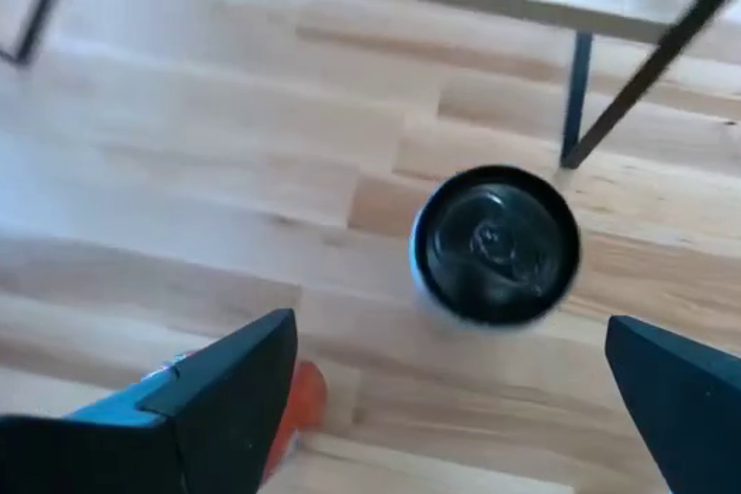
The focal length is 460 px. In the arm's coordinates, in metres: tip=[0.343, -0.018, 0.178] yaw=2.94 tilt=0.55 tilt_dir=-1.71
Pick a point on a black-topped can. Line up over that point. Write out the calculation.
Black-topped can: pixel (477, 258)
Where the gripper would land: (447, 336)
Gap right in the picture: about 0.006 m
Gap up in the picture: about 0.024 m
Picture right, in the arm's axes = (cos(yaw), sin(yaw)) = (cos(2.94), sin(2.94)) = (-0.980, 0.200)
Picture up, in the arm's axes = (-sin(yaw), cos(yaw)) = (-0.200, -0.980)
Move = gap right * picture right + gap up * picture up = 0.006 * (-0.980, 0.200) + 0.024 * (-0.200, -0.980) = (-0.011, -0.022) m
Target = tip + move = (0.343, -0.018) + (-0.011, -0.022) = (0.332, -0.040) m
Length of the move = sqrt((-0.011)^2 + (-0.022)^2) = 0.025 m
Lined up already (within 0.02 m)? 0.025 >= 0.02, so no
